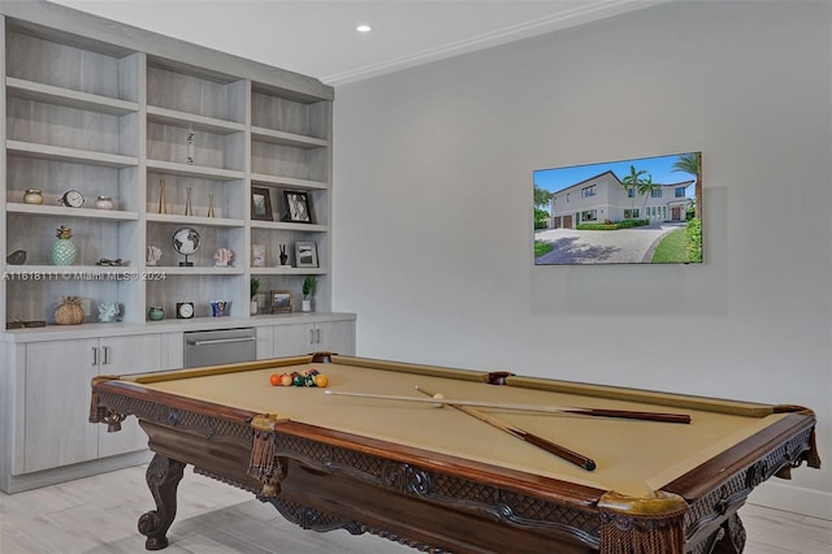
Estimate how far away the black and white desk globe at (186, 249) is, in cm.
489.1
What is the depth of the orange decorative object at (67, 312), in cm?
418.4
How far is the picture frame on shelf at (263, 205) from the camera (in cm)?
541.8
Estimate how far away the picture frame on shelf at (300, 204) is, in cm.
567.6
